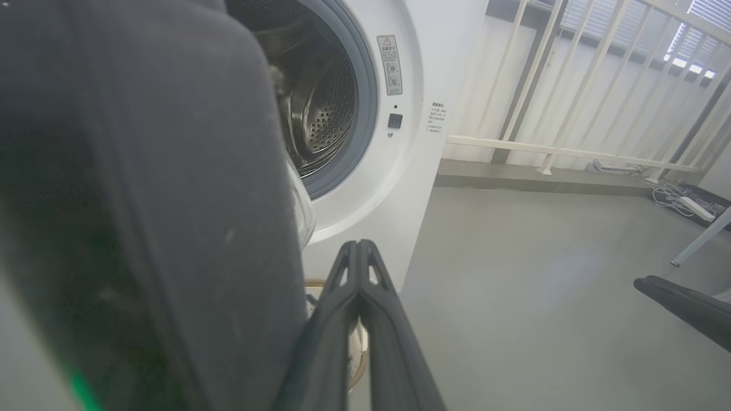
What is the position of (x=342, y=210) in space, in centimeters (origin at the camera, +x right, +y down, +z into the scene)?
(-4.1, 2.0, 51.7)

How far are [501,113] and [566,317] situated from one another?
1.061 meters

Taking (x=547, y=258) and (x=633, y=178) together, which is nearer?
(x=547, y=258)

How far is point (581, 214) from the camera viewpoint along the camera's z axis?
1.359 metres

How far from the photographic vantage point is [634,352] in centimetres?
67.1

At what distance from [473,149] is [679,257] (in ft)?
3.305

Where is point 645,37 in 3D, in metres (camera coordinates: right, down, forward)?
(1.378, -0.797, 1.299)

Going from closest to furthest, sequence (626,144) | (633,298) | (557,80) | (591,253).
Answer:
(633,298) < (591,253) < (557,80) < (626,144)

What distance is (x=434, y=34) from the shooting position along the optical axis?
39.0 centimetres

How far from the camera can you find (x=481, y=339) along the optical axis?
0.652m

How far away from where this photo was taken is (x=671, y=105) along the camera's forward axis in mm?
1546

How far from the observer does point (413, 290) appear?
2.504 feet

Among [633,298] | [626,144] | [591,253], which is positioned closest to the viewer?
[633,298]

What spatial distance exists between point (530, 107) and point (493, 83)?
262 millimetres

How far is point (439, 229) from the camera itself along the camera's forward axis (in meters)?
1.072

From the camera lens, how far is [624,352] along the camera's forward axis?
2.190ft

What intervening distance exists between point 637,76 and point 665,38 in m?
0.214

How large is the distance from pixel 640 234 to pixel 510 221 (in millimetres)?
653

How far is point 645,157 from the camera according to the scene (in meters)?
1.718

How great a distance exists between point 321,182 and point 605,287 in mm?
988

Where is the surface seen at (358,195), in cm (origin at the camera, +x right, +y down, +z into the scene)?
(-1.2, -0.7, 50.9)

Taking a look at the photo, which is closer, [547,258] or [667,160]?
[547,258]

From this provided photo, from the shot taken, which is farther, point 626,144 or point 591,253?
point 626,144
